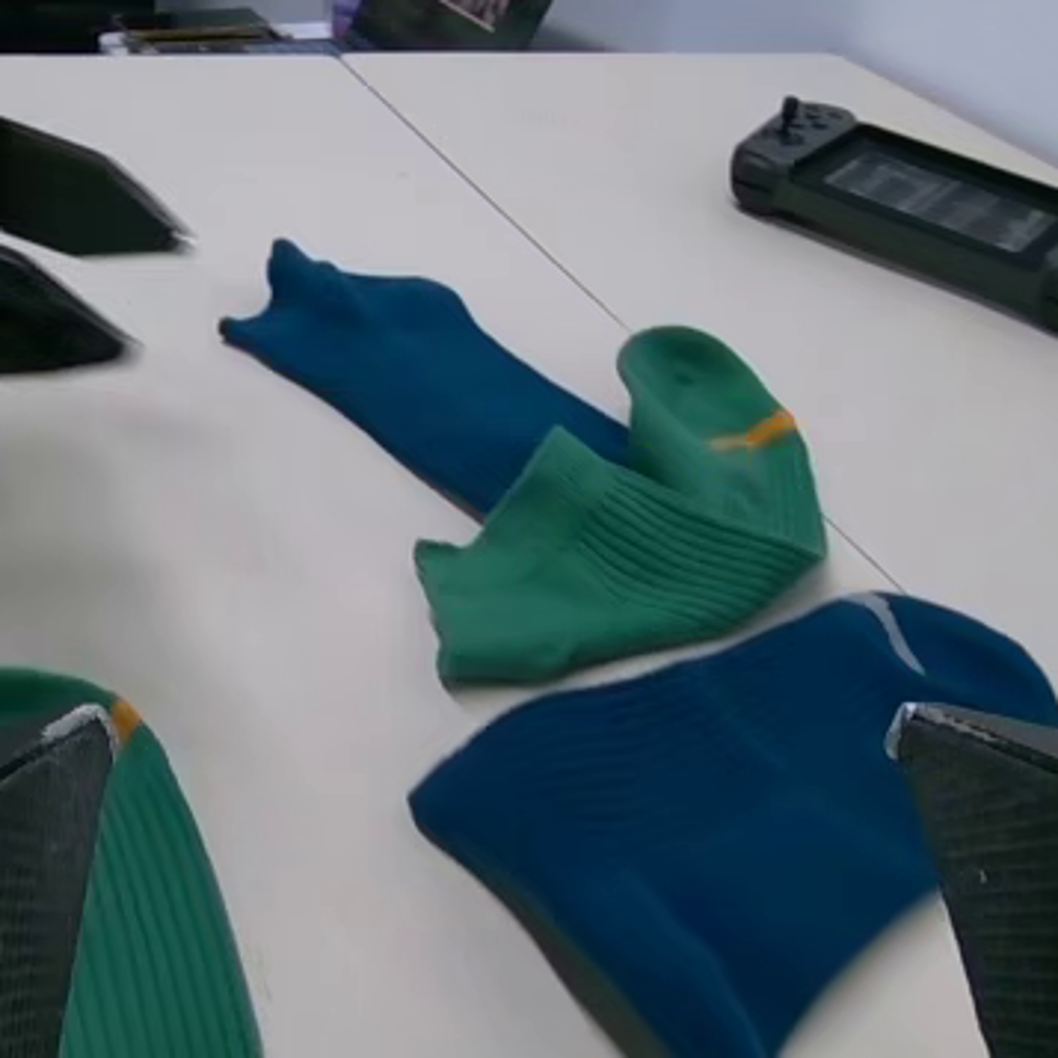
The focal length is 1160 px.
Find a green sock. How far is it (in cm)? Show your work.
Location: (603, 558)
Endpoints: (534, 459), (705, 636)
Span in pixels = √((705 − 534)² + (636 − 459)²) = 246 px
Physical span ≈ 6.8 cm
Distance = focal length × physical span ÷ span in pixels = 1160 × 6.8 ÷ 246 = 32.1 cm
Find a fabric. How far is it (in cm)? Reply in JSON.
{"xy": [706, 825], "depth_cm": 25.3}
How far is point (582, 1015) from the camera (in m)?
0.226
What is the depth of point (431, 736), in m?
0.280
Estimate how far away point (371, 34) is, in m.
1.167
